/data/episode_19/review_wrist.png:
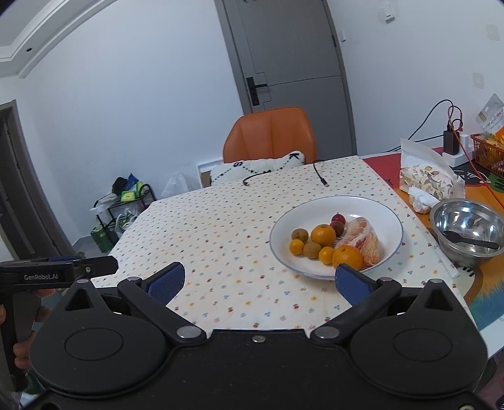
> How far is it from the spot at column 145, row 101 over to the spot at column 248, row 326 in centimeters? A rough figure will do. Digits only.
197
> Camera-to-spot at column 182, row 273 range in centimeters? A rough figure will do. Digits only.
12
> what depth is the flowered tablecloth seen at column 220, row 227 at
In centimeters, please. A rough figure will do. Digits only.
50
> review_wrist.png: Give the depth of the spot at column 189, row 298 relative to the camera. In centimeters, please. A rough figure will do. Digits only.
33
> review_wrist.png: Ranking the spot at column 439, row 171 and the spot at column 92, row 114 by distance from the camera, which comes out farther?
spot at column 92, row 114
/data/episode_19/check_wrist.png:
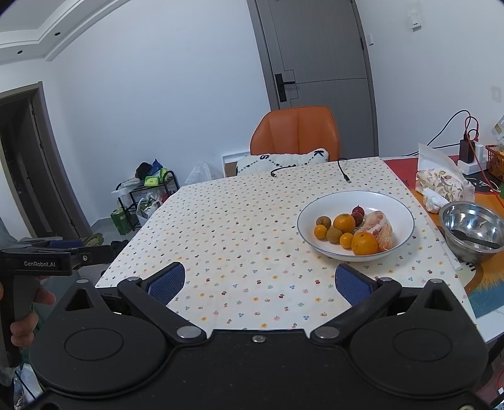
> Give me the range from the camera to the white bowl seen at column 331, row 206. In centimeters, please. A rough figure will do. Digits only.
45
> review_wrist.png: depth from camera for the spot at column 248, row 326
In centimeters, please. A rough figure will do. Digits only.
27
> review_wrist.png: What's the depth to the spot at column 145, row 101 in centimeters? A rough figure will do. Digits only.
166
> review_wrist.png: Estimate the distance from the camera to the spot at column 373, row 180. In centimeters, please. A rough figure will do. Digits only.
52
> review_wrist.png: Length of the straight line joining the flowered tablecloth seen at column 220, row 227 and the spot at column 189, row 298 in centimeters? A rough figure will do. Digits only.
20
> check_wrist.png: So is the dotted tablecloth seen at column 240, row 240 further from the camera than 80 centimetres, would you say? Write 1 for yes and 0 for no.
0
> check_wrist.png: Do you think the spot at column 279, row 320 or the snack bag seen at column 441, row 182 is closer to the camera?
spot at column 279, row 320
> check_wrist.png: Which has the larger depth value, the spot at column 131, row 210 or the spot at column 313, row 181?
spot at column 131, row 210
